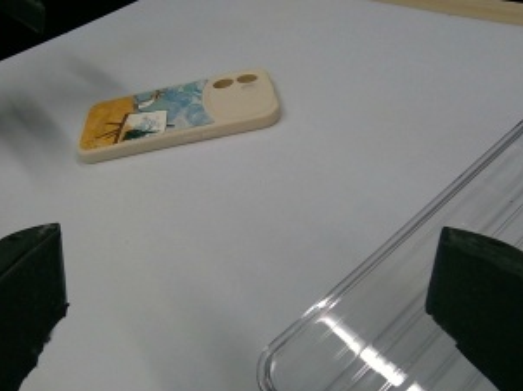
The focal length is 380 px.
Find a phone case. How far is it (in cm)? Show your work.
Pixel: (213, 108)
Opposite edges: (81, 135), (274, 94)
Size in pixels = sqrt((274 - 81)**2 + (135 - 94)**2) = 197 px
Physical size ~ 16.5 cm
Depth = focal length * physical size / size in pixels = 380 * 16.5 / 197 = 31.8 cm
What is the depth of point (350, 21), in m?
0.376
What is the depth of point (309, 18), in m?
0.400
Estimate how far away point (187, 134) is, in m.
0.295
